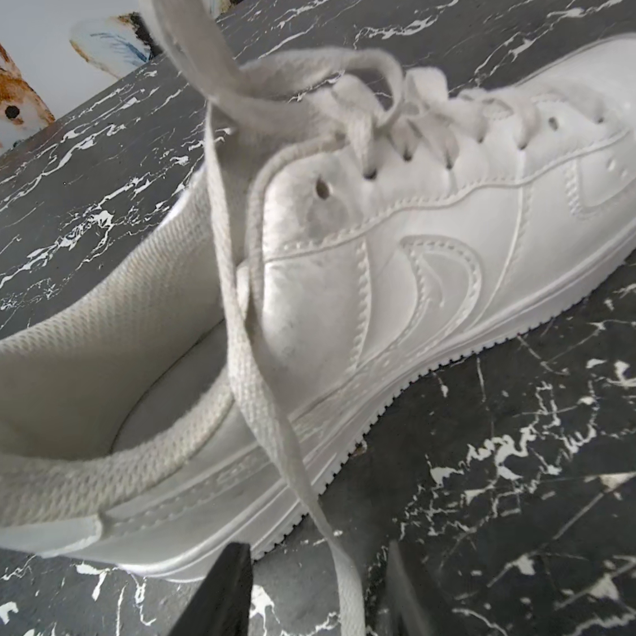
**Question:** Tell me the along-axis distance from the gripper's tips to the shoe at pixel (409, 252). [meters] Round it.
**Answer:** 0.03 m

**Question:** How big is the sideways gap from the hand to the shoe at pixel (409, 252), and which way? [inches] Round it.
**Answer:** right by 1 in

